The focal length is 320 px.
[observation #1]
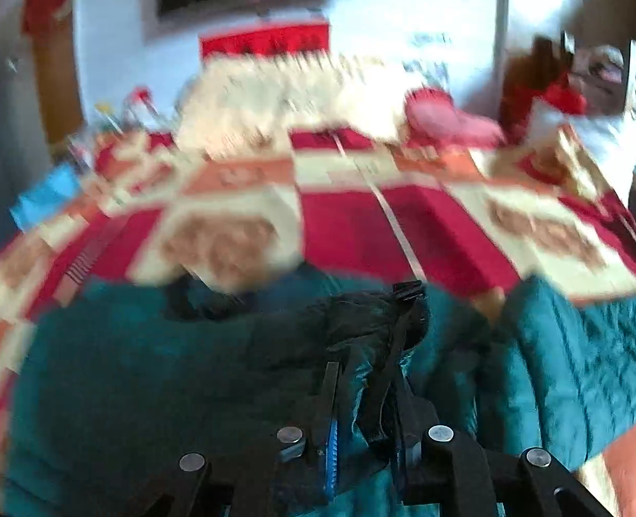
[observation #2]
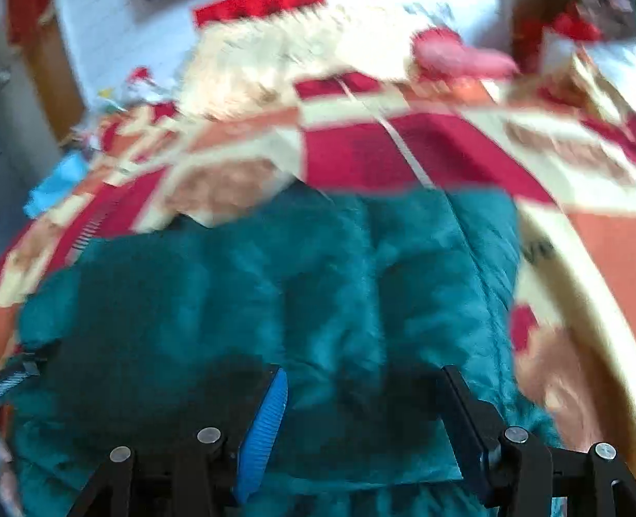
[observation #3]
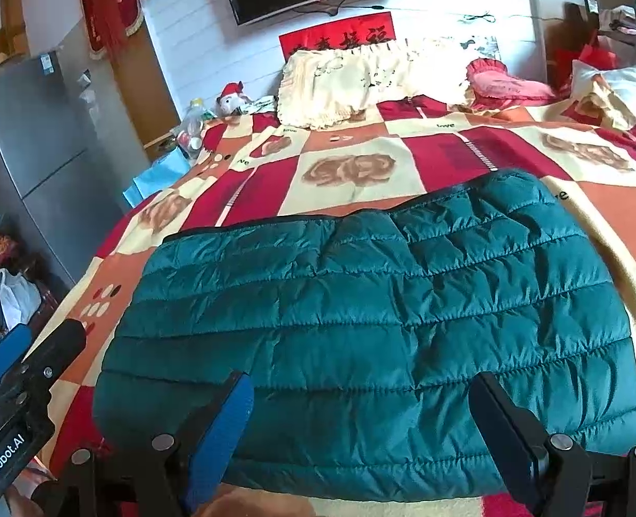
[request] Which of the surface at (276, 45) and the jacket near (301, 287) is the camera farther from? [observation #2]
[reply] the surface at (276, 45)
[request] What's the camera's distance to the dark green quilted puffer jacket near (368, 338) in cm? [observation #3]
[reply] about 18 cm
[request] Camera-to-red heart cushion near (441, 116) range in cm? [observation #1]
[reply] about 84 cm
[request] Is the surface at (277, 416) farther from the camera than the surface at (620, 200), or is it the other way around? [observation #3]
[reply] the surface at (620, 200)
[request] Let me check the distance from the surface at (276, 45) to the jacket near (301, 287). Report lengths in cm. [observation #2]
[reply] about 96 cm
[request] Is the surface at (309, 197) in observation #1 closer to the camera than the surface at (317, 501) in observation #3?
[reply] no
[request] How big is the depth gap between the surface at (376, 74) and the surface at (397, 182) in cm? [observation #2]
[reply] about 48 cm
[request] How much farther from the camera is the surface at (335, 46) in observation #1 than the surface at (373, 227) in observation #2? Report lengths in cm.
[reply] 77 cm
